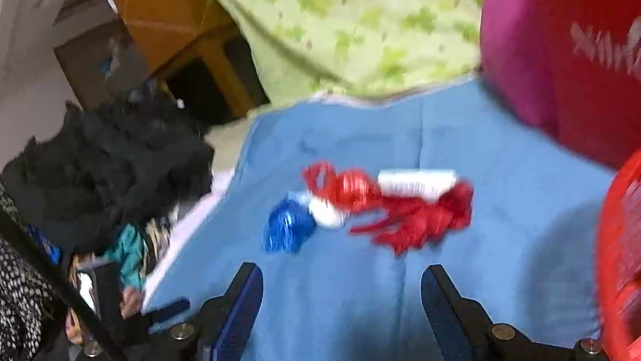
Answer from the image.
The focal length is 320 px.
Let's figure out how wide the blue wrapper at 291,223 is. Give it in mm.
Close to 68 mm.
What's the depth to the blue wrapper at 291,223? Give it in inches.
18.3 in from the camera.
